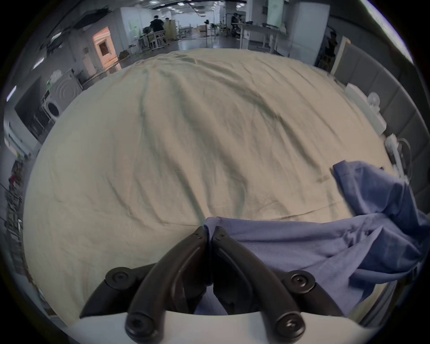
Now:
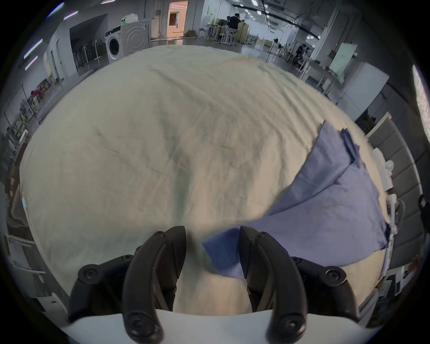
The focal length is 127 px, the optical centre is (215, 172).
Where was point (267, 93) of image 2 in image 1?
[107, 126]
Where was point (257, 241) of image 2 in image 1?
on the gripper
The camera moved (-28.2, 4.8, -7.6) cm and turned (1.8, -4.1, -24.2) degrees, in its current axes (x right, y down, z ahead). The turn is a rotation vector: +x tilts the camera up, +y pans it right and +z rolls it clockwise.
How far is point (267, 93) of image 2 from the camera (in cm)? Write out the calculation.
In image 1: (107, 126)
Lens distortion: too large to triangulate
Depth by eye ≈ 27.3 cm
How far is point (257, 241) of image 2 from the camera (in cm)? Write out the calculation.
In image 1: it moves with the camera, so can't triangulate
Depth by eye ≈ 7.9 cm
